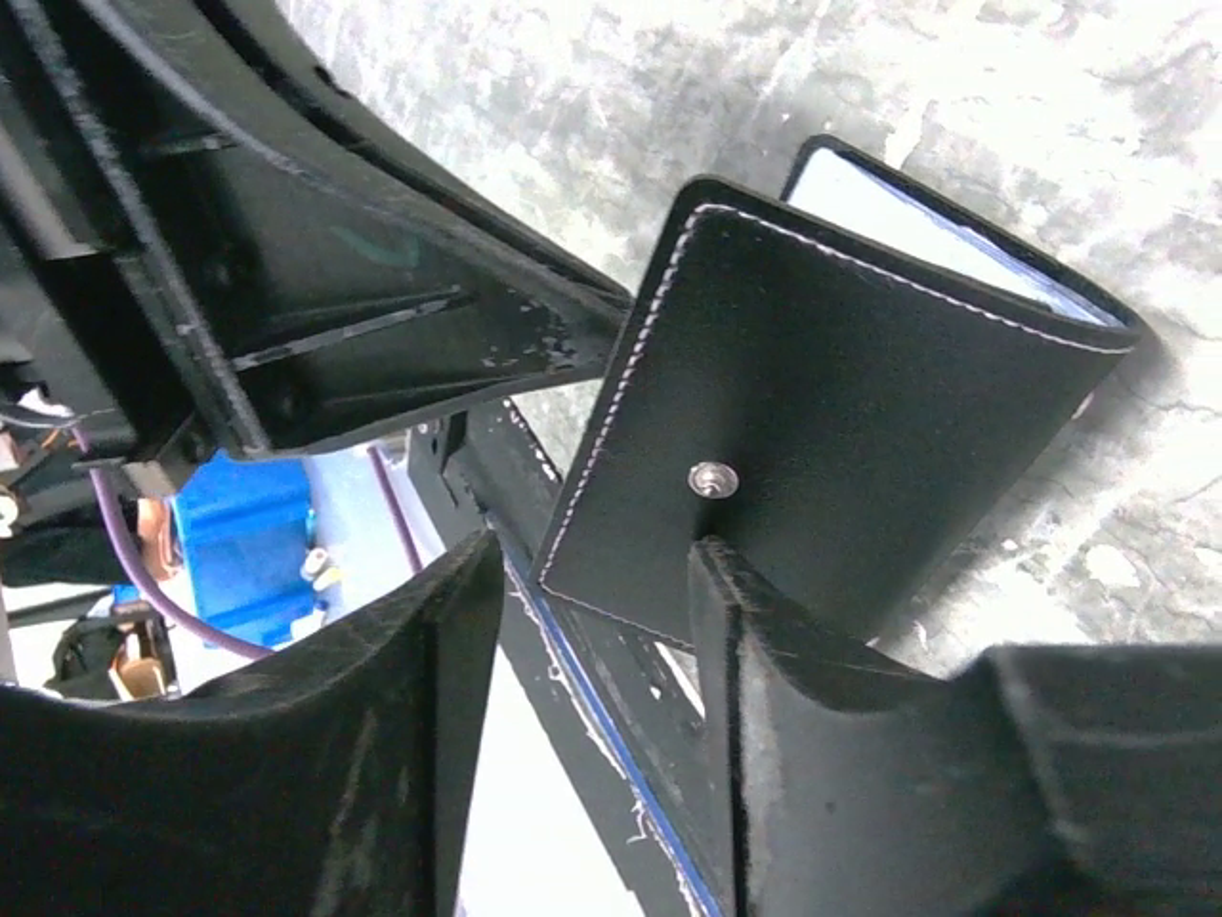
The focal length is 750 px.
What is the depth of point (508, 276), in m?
0.148
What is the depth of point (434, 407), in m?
0.162
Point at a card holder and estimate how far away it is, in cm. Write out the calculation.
Location: (875, 390)
Edge pixels: (617, 345), (995, 500)
Size in pixels = √((995 − 617)² + (500 − 345)²) = 409 px
Physical size ≈ 7.2 cm
Depth = focal length × physical size ÷ size in pixels = 750 × 7.2 ÷ 409 = 13.2 cm
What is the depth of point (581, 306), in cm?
15.4
